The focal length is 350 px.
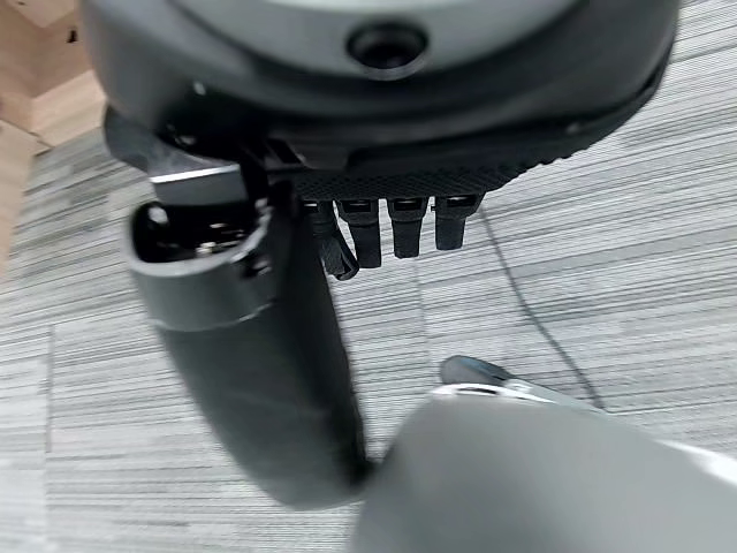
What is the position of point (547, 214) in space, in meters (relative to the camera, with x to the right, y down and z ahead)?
(0.293, -0.120, 0.566)

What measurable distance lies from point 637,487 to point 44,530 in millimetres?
1256

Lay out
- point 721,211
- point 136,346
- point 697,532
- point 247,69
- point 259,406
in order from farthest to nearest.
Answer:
point 136,346 → point 721,211 → point 697,532 → point 259,406 → point 247,69

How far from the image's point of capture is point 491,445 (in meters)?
0.139

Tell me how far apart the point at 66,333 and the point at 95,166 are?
0.470 meters

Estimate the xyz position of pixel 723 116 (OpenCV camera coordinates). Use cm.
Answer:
(53.4, -25.8, 51.0)

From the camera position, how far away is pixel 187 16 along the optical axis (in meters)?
0.042

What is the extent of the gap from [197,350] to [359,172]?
0.154 feet

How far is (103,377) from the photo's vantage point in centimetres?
84.6

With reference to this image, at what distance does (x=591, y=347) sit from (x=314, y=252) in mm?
572

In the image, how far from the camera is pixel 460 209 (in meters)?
0.109

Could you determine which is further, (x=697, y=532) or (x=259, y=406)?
(x=697, y=532)

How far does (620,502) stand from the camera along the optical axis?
12.7cm

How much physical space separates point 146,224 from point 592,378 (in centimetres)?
59.9

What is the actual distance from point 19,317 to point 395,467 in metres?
1.368

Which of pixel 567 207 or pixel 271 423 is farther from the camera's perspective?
pixel 567 207

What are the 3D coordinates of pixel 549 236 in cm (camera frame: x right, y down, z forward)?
(29.4, -8.4, 56.0)

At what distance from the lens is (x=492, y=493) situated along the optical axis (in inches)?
4.92

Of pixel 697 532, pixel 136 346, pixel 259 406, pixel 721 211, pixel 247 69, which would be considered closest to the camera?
pixel 247 69

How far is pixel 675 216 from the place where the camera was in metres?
0.511

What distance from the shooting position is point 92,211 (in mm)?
972

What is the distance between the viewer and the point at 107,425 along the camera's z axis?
81.5 cm

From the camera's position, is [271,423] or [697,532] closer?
[271,423]
